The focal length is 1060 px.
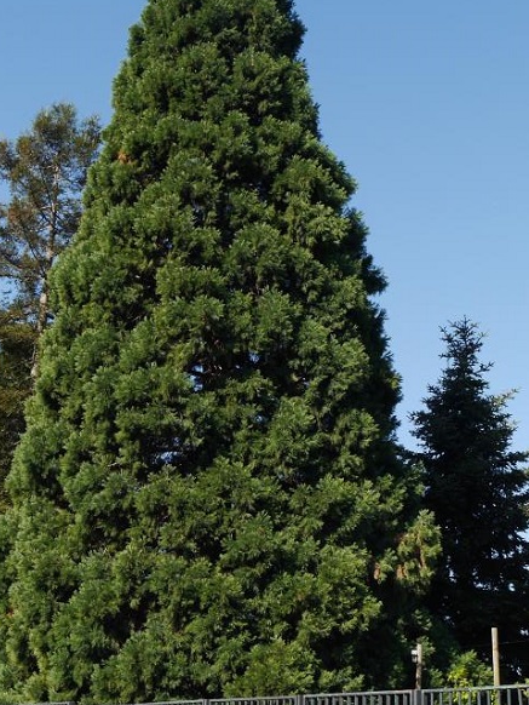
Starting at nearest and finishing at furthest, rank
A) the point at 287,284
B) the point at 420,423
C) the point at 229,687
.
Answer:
the point at 229,687 < the point at 287,284 < the point at 420,423

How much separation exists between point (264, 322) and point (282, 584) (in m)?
4.80

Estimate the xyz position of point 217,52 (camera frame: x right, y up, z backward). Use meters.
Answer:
(-0.99, 6.27, -22.07)

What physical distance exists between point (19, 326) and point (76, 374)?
44.9 feet

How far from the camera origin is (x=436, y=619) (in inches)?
891

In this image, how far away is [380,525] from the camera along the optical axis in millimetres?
19879

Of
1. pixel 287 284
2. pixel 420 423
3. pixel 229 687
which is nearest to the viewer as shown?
pixel 229 687

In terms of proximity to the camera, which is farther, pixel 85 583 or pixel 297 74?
pixel 297 74

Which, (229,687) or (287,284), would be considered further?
(287,284)

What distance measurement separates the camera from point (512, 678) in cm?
2992

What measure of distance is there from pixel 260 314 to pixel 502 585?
45.6 ft

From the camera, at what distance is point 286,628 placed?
17849 millimetres

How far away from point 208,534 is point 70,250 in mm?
7529

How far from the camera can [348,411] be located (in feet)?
65.7

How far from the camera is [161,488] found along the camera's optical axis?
18.8 meters

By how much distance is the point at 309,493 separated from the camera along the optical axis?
62.8 feet

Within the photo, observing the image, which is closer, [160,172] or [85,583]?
[85,583]

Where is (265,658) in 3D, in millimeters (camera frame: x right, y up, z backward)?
(17, -4954, -17399)

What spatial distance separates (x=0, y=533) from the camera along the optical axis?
74.5 feet

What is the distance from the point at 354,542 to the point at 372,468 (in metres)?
1.73

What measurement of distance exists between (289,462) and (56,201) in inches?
775

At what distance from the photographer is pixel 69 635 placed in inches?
727

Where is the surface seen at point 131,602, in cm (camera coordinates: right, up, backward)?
(-227, -426, -1823)
